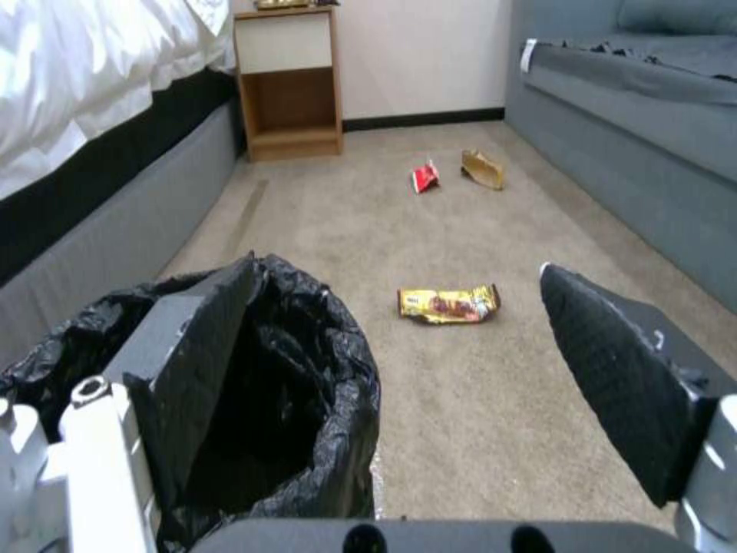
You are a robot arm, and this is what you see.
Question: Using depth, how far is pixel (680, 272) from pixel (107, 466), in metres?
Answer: About 1.089 m apart.

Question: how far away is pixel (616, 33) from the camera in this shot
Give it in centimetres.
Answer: 149.8 cm from the camera.

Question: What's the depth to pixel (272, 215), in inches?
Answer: 47.3 in from the camera.

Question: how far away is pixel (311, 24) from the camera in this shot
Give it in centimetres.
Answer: It's roughly 144.7 cm from the lens.

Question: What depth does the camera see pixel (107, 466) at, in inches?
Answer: 2.6 in, roughly.

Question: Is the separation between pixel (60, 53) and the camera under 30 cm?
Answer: No

